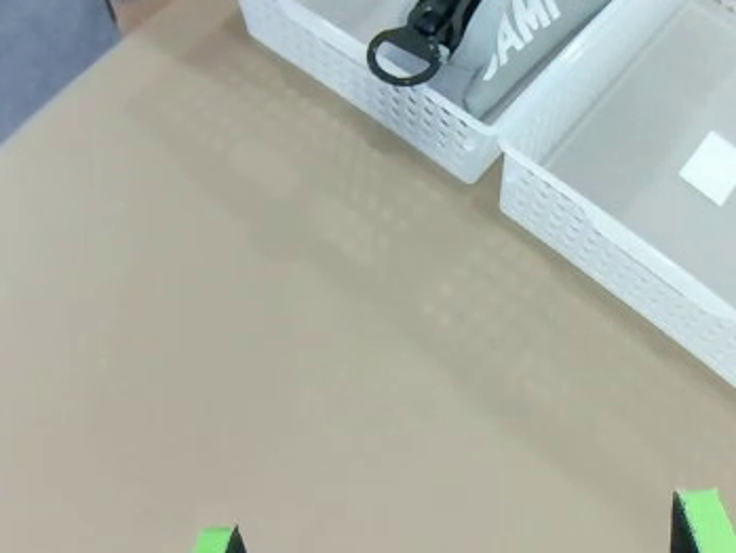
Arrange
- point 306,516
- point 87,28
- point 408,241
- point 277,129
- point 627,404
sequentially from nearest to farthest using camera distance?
point 306,516
point 627,404
point 408,241
point 277,129
point 87,28

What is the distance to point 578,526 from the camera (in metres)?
0.385

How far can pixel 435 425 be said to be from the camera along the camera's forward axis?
408mm

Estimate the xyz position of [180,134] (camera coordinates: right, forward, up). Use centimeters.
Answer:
(-12.2, 48.4, 9.3)

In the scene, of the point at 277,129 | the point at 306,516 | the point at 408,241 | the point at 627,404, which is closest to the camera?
the point at 306,516

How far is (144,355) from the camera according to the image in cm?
42.2

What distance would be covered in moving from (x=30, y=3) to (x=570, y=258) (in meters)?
1.763

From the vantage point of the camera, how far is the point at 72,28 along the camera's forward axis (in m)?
1.703

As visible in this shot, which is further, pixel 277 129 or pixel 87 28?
pixel 87 28

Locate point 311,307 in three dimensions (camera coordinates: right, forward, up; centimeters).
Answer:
(-3.2, 43.5, -1.7)

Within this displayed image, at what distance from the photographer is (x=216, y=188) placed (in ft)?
1.532

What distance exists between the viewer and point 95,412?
16.04 inches

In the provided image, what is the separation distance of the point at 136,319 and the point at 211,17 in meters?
0.232

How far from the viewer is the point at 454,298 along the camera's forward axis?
1.440 feet

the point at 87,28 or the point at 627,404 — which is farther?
the point at 87,28

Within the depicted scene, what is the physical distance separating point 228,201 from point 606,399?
0.252m

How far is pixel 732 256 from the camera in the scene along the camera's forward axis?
1.481 ft

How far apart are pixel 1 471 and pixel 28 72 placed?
4.961 feet

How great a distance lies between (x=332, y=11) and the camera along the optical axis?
20.59 inches

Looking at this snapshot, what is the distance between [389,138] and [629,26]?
17.6 cm

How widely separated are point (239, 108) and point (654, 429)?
32.7 centimetres

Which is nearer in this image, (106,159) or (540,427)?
(540,427)

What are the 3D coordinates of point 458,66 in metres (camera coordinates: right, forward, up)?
(0.053, 0.438, 0.124)
